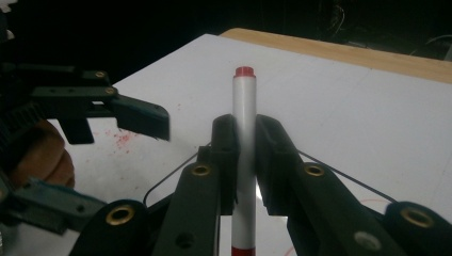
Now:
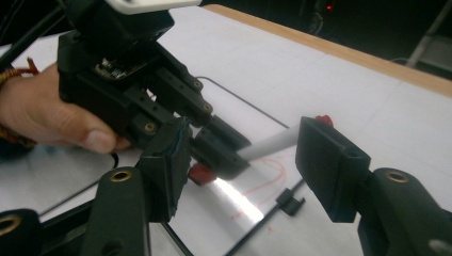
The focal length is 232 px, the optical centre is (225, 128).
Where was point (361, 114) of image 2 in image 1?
[439, 146]
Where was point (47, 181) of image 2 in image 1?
out of view
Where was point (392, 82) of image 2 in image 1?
out of view
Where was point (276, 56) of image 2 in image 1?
[314, 82]
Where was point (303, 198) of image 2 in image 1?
out of view
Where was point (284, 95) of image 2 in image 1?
[335, 133]
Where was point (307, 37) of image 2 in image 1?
[342, 49]
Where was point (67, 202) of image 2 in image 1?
out of view
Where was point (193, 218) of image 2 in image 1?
out of view
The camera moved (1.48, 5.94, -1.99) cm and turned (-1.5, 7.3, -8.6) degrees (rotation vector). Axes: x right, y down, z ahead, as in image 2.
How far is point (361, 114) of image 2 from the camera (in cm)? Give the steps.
In image 1: (439, 146)
Lens distortion: small
With the camera's turn undone = (439, 146) rotated by (1.5, -7.3, 8.6) degrees = (385, 165)
Shift in y = 165 - 114 = 51 px
Pixels from centre = 165 - 128 = 37 px
Depth = (focal length * move down - pixels from centre * move ahead) / shift = (232 * 5.94 - 37 * (-1.99)) / 51 = (1378.08 - (-73.63)) / 51 = 1451.71 / 51 = 28.5 cm
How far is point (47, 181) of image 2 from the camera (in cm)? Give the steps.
In image 1: out of view, so can't triangulate
Depth by eye: about 20.7 cm
